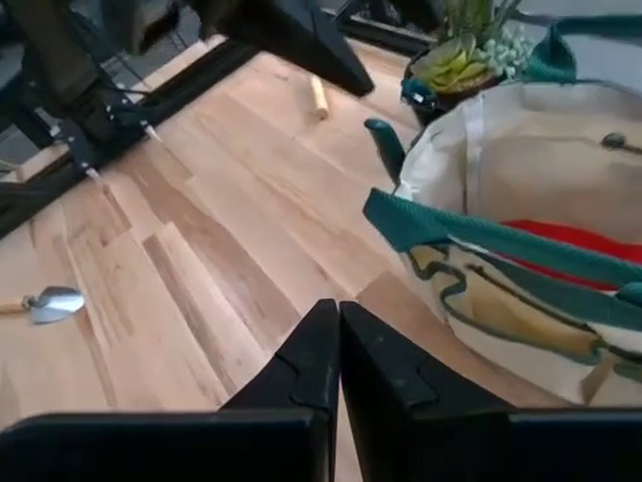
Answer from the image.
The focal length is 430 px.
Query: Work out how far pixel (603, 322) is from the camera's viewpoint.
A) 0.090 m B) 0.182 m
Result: B)
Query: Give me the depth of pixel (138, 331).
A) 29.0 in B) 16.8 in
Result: B)
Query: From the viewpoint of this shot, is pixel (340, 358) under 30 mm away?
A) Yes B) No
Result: B)
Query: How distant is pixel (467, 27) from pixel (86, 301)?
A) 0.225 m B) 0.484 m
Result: B)
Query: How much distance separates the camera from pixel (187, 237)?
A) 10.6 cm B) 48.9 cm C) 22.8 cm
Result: B)
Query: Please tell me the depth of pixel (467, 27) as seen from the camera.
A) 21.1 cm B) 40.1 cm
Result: B)
